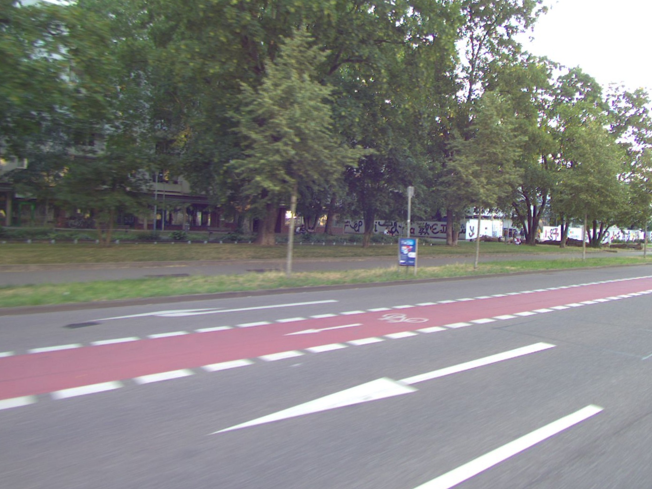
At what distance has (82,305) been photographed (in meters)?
9.07

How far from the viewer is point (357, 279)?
13.6 metres

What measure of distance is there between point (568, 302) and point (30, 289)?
12.0 meters

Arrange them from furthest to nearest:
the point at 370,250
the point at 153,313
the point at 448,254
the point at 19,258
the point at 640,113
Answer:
the point at 640,113
the point at 448,254
the point at 370,250
the point at 19,258
the point at 153,313

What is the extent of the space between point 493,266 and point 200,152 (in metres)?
12.9

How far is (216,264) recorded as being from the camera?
16.4m

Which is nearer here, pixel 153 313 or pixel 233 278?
pixel 153 313

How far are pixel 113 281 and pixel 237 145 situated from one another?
639cm

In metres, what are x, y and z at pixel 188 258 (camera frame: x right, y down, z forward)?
(-4.75, 0.47, 16.45)

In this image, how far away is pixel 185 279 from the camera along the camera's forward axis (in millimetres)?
12767

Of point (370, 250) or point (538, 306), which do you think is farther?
point (370, 250)

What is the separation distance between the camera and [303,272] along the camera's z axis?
1529 cm

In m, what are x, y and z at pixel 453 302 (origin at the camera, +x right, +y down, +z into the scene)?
(2.83, 1.23, 10.28)

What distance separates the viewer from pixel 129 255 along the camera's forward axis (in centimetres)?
1599

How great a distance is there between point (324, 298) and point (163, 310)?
344cm

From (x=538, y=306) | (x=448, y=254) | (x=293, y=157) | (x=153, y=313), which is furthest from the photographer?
(x=448, y=254)

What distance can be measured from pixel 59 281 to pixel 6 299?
2.82 m

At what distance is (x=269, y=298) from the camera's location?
10.6 metres

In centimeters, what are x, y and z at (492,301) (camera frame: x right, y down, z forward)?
(377, 124, 1045)

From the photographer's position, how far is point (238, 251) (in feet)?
60.3

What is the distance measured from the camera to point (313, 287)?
1223 cm

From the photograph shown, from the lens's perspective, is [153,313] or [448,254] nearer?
[153,313]

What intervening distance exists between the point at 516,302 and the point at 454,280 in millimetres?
4919
